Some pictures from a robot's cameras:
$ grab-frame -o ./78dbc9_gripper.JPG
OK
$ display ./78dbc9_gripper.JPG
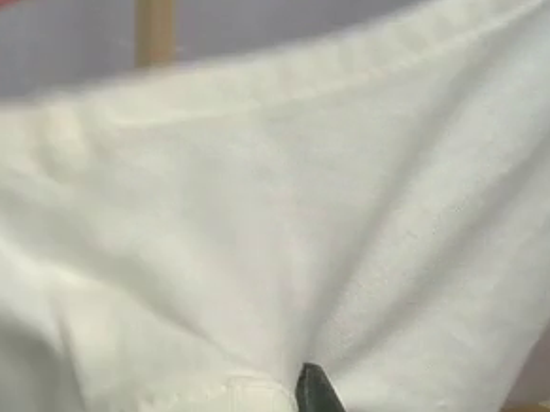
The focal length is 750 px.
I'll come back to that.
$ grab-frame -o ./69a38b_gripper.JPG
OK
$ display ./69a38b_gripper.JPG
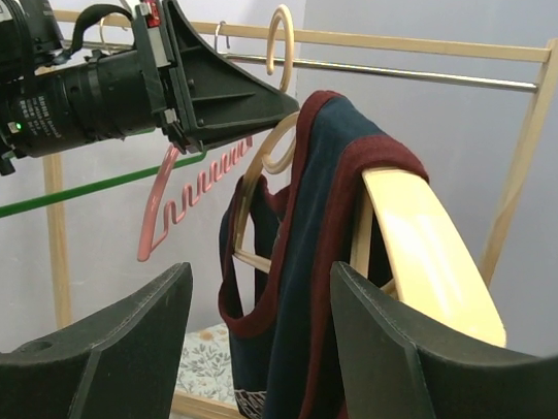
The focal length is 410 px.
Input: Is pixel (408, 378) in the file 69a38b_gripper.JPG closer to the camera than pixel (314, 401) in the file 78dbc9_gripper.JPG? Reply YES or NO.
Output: YES.
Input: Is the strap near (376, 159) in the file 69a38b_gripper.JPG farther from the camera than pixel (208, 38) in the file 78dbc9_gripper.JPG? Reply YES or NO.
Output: NO.
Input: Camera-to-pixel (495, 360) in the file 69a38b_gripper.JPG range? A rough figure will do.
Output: 63 millimetres.
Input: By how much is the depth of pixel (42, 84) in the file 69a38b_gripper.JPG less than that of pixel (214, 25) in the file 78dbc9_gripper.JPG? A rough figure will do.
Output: 331 millimetres.
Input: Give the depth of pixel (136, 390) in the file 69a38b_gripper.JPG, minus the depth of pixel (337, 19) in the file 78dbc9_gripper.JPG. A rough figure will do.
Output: -549 millimetres.
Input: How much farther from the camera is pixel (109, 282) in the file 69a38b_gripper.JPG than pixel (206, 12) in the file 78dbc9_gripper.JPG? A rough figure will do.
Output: 186 millimetres.
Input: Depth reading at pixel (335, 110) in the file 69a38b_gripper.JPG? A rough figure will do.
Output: 188 millimetres.
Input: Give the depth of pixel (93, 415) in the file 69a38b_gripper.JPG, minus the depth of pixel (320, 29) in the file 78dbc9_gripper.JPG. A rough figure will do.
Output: -571 millimetres.
